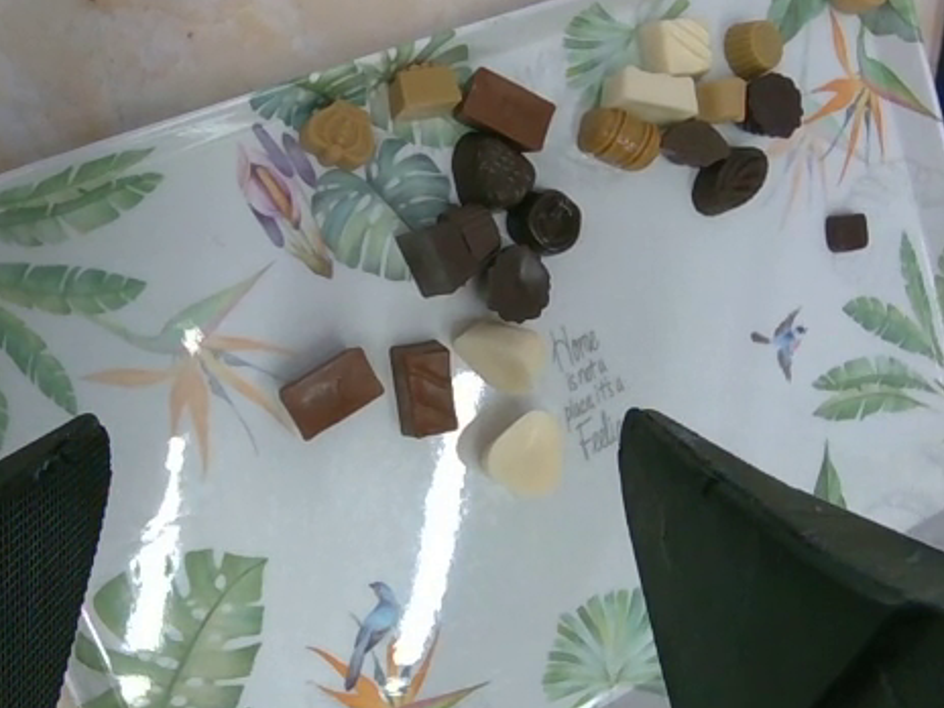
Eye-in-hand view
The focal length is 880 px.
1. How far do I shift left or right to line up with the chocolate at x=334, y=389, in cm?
Probably 1.1 cm to the left.
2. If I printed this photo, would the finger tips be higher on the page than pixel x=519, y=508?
Yep.
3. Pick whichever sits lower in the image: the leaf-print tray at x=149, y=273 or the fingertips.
In the image, the fingertips appear lower than the leaf-print tray at x=149, y=273.
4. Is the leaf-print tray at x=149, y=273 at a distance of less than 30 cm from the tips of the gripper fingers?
yep
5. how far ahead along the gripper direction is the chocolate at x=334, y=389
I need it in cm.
It's 10.8 cm.
